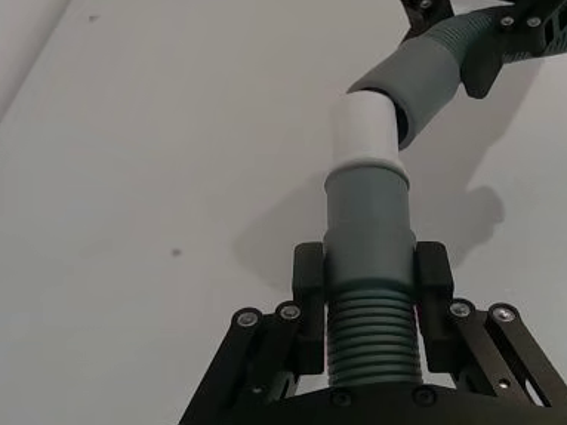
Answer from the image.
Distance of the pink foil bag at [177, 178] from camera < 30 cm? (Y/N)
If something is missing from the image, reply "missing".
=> missing
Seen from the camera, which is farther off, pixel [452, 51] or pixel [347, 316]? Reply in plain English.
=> Pixel [452, 51], it's more distant.
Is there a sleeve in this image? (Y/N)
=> Y.
